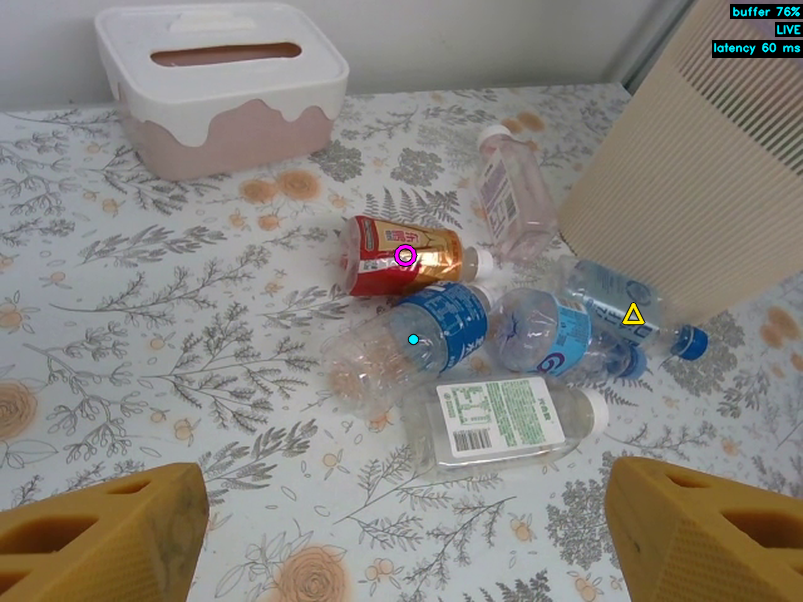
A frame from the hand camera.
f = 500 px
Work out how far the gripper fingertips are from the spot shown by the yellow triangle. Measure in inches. 16.0
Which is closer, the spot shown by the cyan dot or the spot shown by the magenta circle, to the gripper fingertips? spot shown by the cyan dot
